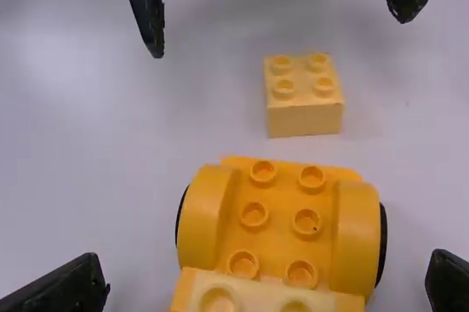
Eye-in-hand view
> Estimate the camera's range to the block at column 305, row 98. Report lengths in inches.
5.5in
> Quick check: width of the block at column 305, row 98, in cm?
3.2cm
